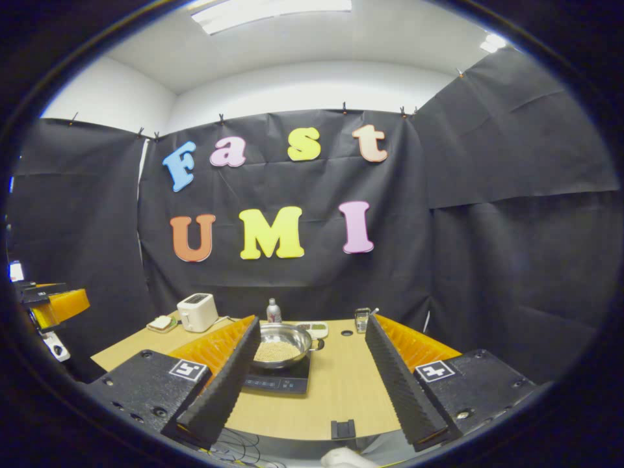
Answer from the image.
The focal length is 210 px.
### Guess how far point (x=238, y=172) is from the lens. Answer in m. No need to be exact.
1.18

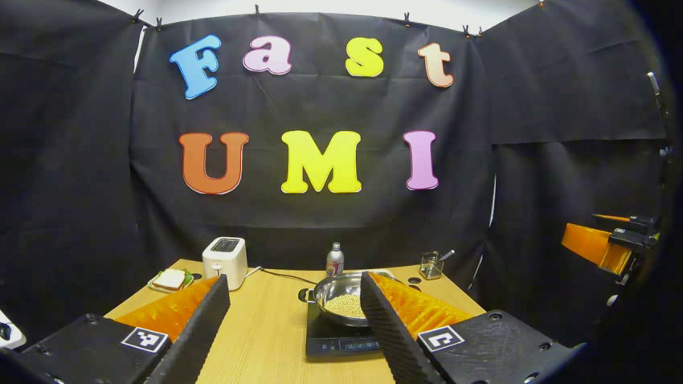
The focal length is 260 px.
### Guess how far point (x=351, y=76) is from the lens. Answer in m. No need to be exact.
0.96

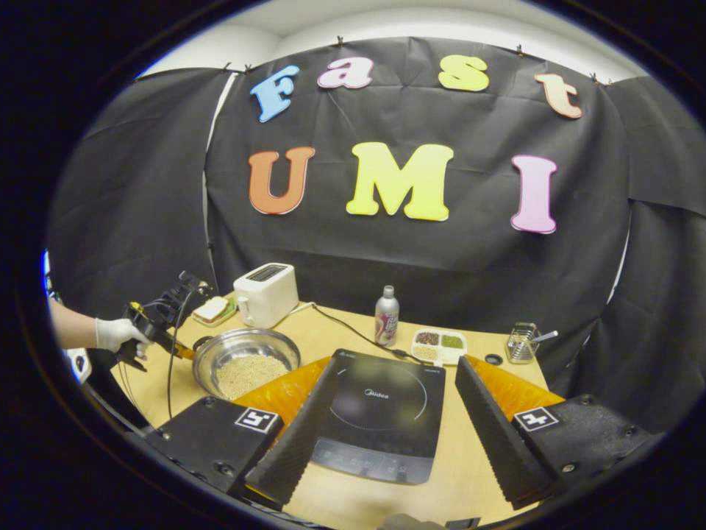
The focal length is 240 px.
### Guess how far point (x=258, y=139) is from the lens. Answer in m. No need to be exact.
0.87

